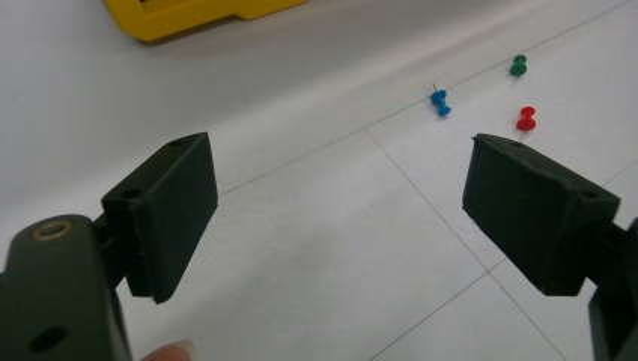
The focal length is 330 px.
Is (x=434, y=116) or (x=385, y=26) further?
(x=385, y=26)

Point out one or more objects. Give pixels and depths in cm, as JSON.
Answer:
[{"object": "red pushpin", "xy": [528, 119], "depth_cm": 17.9}, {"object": "blue pushpin", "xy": [440, 103], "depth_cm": 18.7}, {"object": "green pushpin", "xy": [518, 63], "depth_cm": 20.2}]

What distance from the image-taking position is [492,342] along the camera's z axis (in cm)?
12.8

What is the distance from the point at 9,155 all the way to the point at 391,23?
0.240m

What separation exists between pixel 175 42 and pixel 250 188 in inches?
4.92

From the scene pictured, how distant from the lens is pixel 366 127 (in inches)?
7.12

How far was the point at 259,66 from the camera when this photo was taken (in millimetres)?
204

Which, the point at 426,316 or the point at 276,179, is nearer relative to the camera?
the point at 426,316

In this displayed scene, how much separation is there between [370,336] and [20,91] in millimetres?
230

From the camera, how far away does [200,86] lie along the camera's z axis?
0.194 m

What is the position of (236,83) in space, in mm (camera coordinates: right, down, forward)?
(-49, -59, 196)

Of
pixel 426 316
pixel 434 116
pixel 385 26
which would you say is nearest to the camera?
pixel 426 316

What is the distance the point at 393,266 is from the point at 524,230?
0.226 feet

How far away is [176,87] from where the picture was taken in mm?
192

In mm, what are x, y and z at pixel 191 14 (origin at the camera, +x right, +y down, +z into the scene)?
(-79, -104, 202)

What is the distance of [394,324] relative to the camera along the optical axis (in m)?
0.130

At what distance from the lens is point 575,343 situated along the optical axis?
0.423ft

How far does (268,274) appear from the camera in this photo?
13.8 centimetres
